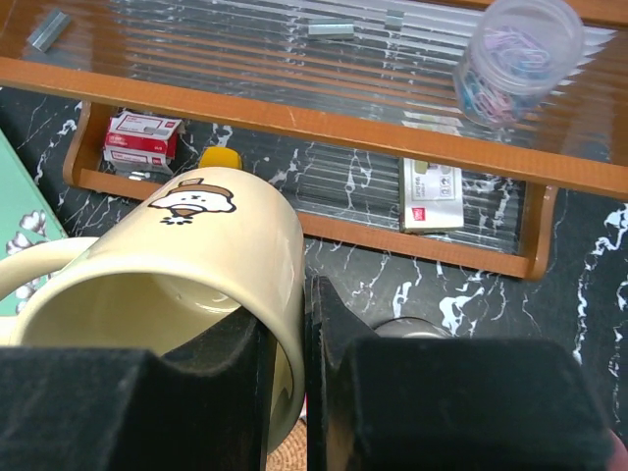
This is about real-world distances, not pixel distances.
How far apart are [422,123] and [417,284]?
0.184m

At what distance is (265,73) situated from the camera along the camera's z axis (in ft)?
0.923

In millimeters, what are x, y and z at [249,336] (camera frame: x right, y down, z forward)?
(-14, 21, 85)

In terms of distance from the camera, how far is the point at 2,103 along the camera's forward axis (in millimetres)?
459

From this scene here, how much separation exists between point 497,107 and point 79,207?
425 millimetres

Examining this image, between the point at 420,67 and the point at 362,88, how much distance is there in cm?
4.5

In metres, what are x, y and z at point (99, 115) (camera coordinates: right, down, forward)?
(-0.234, -0.134, 0.415)

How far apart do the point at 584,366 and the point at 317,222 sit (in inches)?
11.71

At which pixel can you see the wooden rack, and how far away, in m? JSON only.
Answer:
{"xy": [294, 122], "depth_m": 0.265}

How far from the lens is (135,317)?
0.150m

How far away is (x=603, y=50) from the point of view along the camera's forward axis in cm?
27.3

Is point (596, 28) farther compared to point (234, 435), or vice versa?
point (596, 28)

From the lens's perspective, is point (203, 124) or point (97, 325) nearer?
point (97, 325)

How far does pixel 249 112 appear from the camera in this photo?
268 millimetres

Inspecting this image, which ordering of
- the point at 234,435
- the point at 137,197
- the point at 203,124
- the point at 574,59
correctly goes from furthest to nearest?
the point at 203,124
the point at 137,197
the point at 574,59
the point at 234,435

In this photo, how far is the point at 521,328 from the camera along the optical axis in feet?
1.256

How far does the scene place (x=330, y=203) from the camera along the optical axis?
1.367 feet

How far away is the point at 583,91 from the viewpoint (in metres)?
0.269

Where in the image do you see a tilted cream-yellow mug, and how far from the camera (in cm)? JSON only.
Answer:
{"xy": [196, 266], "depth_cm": 9.3}
